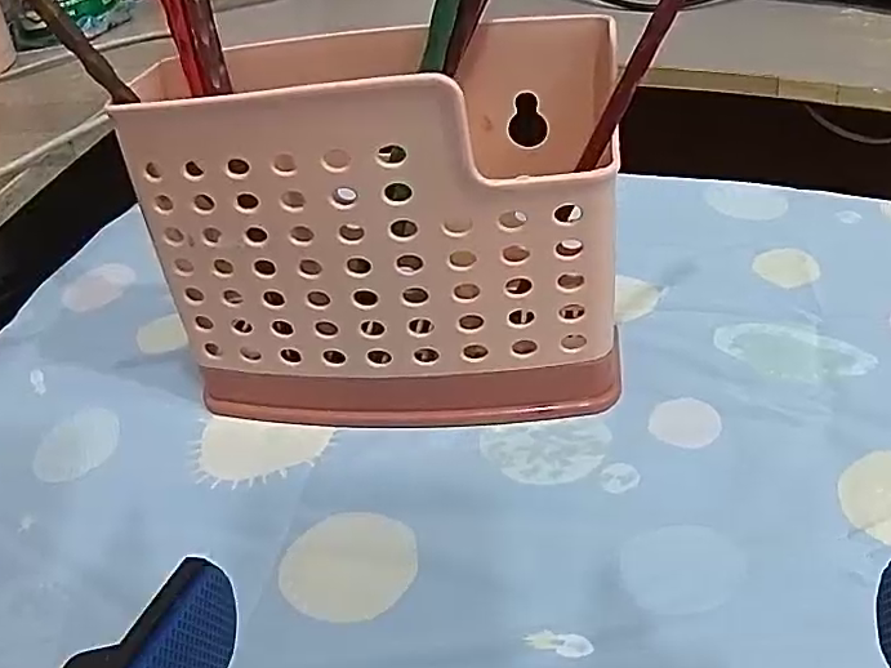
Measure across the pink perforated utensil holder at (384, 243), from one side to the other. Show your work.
True size: about 16.0 cm
Edges: (358, 31), (387, 425)
Size in pixels = sqrt((387 - 358)^2 + (425 - 31)^2) = 395 px
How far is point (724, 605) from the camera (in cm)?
25.4
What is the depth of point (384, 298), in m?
0.292
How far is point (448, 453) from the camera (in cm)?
31.3
